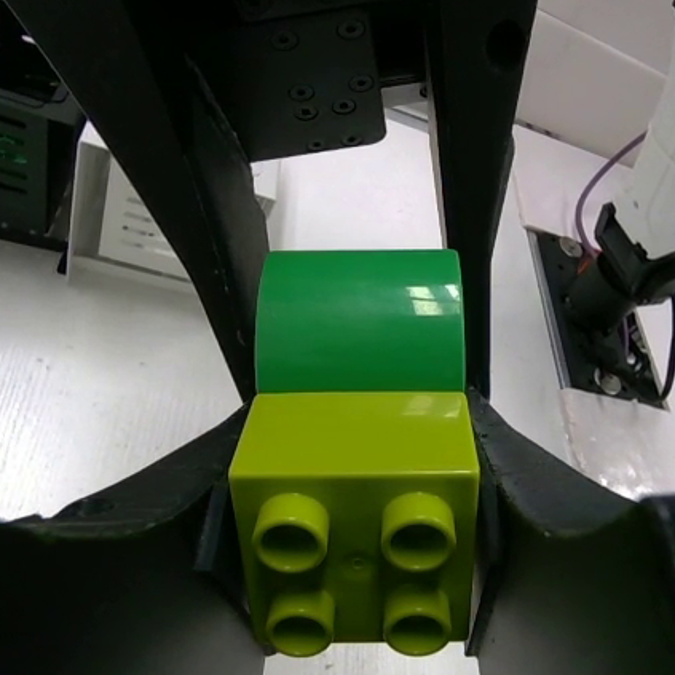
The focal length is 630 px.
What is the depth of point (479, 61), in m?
0.108
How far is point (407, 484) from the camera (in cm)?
7.5
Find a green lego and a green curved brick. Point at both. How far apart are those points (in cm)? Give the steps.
Green lego: pixel (356, 484), depth ≈ 7.5 cm
Green curved brick: pixel (350, 321), depth ≈ 9.2 cm
Difference across the image ≈ 2.0 cm
Depth difference = 9.2 − 7.5 = 1.7 cm
Straight-line distance = √(difference across the image² + depth difference²) = √(2.0² + 1.7²) = 2.6 cm
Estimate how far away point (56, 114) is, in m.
0.328
